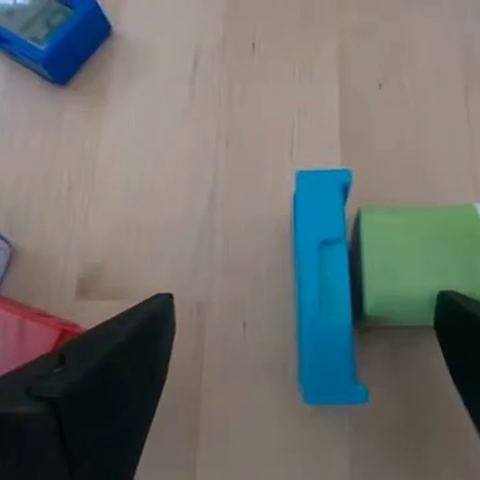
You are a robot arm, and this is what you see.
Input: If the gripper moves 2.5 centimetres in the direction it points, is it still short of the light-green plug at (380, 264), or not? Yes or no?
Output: no
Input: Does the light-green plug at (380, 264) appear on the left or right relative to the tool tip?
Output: right
